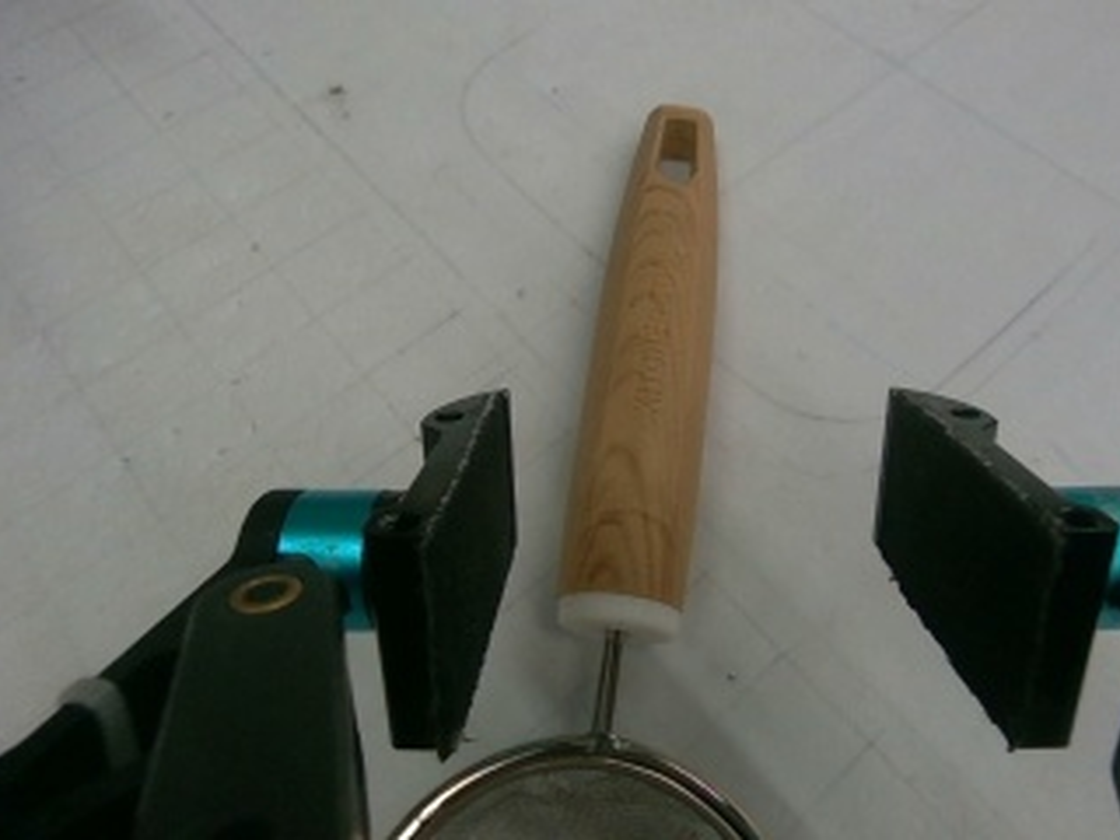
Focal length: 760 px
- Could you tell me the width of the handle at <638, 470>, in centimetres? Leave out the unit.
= 2.1
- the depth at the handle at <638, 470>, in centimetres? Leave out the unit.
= 12.6
